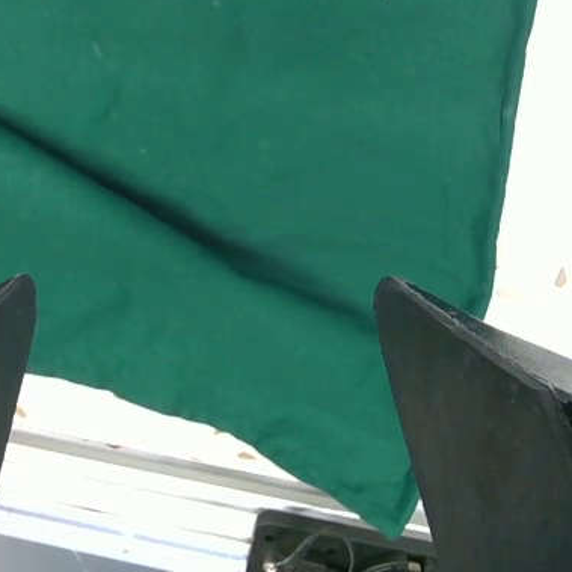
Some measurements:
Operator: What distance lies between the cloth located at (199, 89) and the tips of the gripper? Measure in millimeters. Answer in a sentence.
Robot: The cloth located at (199, 89) lies roughly 150 millimeters from the fingertips.
